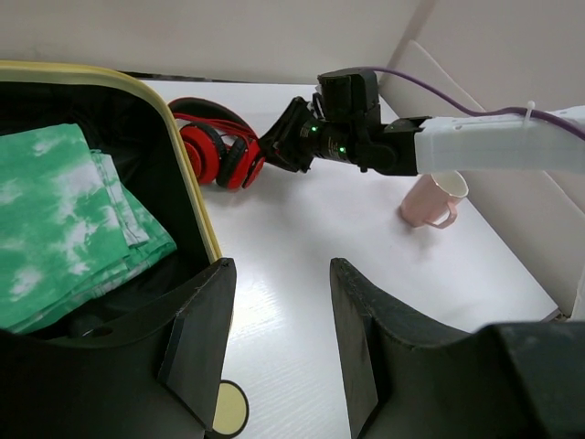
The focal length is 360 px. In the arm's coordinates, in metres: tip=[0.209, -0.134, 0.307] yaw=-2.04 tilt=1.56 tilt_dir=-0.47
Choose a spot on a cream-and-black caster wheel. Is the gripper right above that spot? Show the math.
Cream-and-black caster wheel: pixel (228, 412)
Spot straight below the gripper: (187, 409)
Gap right in the image ≈ 0.034 m
Gap up in the image ≈ -0.008 m
Image right, in the arm's axes = (cos(yaw), sin(yaw)) = (cos(-2.04), sin(-2.04)) = (-0.452, -0.892)
Image up, in the arm's axes = (-sin(yaw), cos(yaw)) = (0.892, -0.452)
Move = gap right * image right + gap up * image up = 0.034 * (-0.452, -0.892) + (-0.008) * (0.892, -0.452) = (-0.023, -0.027) m
Target = tip + move = (0.209, -0.134) + (-0.023, -0.027) = (0.186, -0.161) m
Length of the move = sqrt((-0.023)^2 + (-0.027)^2) = 0.035 m
Lined up (within 0.02 m)? 0.035 >= 0.02, so no
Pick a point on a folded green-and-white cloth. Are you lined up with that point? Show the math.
Folded green-and-white cloth: pixel (64, 219)
Spot straight below the gripper: (187, 409)
Gap right in the image ≈ -0.163 m
Gap up in the image ≈ 0.154 m
Image right, in the arm's axes = (cos(yaw), sin(yaw)) = (cos(-2.04), sin(-2.04)) = (-0.452, -0.892)
Image up, in the arm's axes = (-sin(yaw), cos(yaw)) = (0.892, -0.452)
Move = gap right * image right + gap up * image up = -0.163 * (-0.452, -0.892) + 0.154 * (0.892, -0.452) = (0.211, 0.076) m
Target = tip + move = (0.209, -0.134) + (0.211, 0.076) = (0.420, -0.058) m
Length of the move = sqrt(0.211^2 + 0.076^2) = 0.224 m
Lined up (within 0.02 m)? 0.224 >= 0.02, so no
